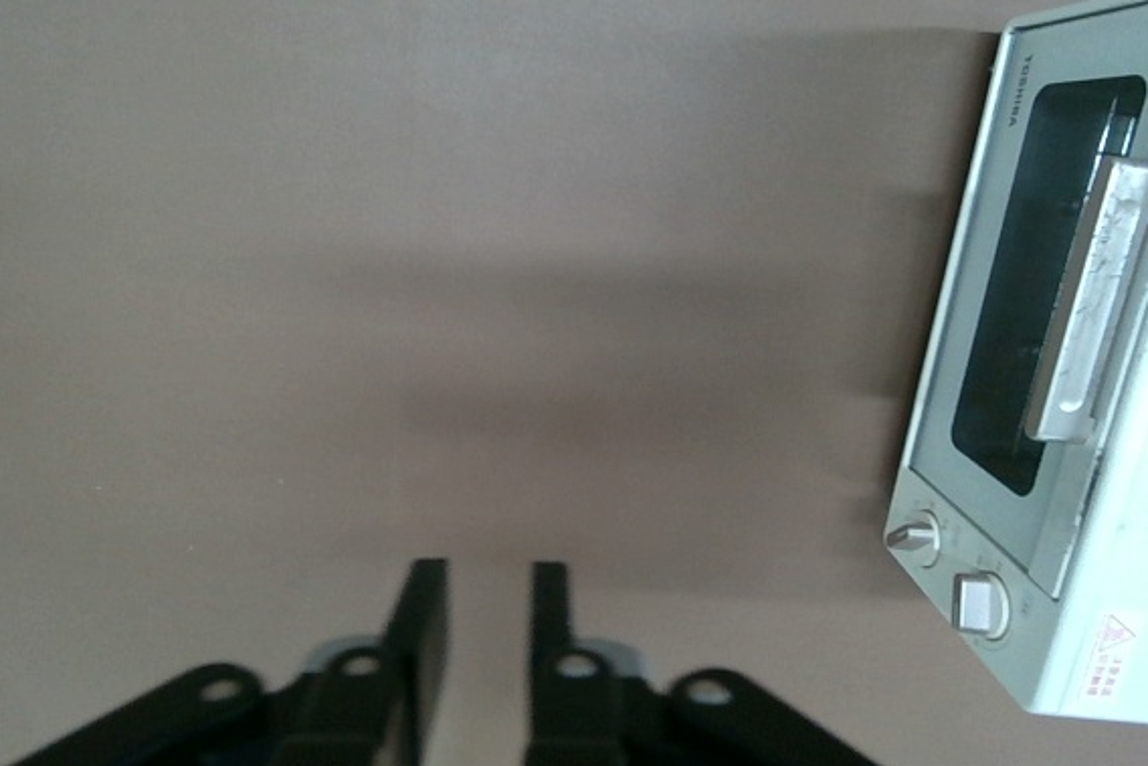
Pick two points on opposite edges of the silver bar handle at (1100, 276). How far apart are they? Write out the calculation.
Actual size ~ 13.4 cm
Edge pixels: (1050, 442), (1135, 161)
Apparent size = sqrt((1135 - 1050)**2 + (442 - 161)**2) = 294 px
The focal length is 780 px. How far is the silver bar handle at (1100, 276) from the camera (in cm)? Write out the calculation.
Distance from the camera = focal length * actual size / apparent size = 780 * 13.4 / 294 = 35.6 cm
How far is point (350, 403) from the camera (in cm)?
55.5
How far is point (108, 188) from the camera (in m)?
0.51
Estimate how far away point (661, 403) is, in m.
0.56
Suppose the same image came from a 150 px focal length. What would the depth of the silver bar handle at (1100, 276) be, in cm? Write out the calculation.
Distance from the camera = focal length * actual size / apparent size = 150 * 13.4 / 294 = 6.8 cm
